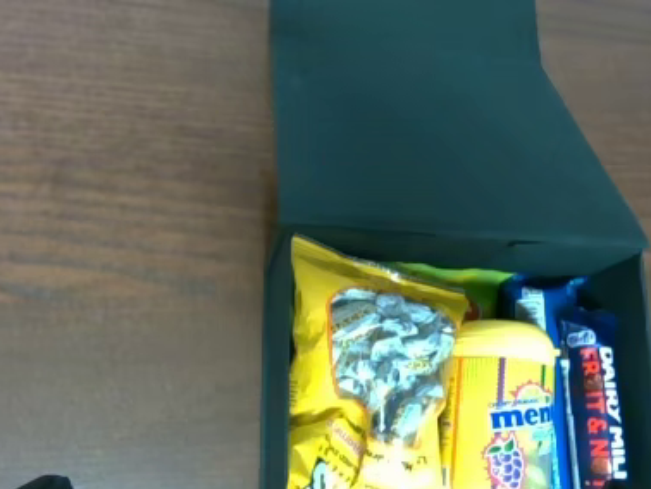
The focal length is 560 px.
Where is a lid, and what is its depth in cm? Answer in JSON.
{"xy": [431, 140], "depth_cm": 31.9}
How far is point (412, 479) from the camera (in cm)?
26.5
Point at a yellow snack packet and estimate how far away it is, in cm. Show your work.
Location: (495, 420)
Endpoints: (447, 410), (557, 421)
Apparent span = √((557 - 447)² + (421 - 410)²) = 111 px
Real span ≈ 5.6 cm
Distance = focal length · real span / apparent span = 560 · 5.6 / 111 = 28.3 cm
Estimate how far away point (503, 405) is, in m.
0.272
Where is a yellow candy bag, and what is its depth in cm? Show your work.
Location: (378, 319)
Endpoints: (289, 412), (437, 414)
Apparent span = √((437 - 289)² + (414 - 412)²) = 148 px
Real span ≈ 7.2 cm
Distance = focal length · real span / apparent span = 560 · 7.2 / 148 = 27.2 cm
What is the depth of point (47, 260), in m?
0.315
